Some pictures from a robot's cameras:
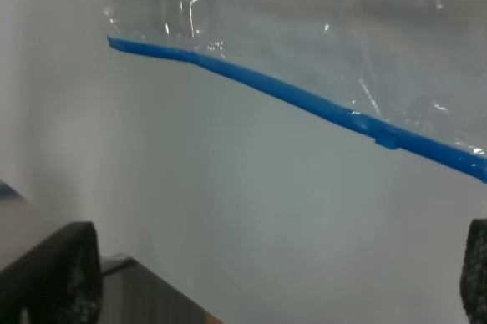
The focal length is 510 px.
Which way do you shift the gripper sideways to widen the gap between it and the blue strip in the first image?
left
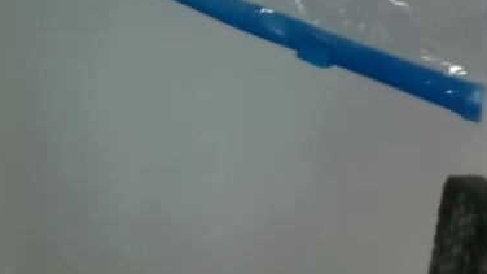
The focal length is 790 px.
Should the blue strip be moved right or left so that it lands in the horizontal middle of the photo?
left
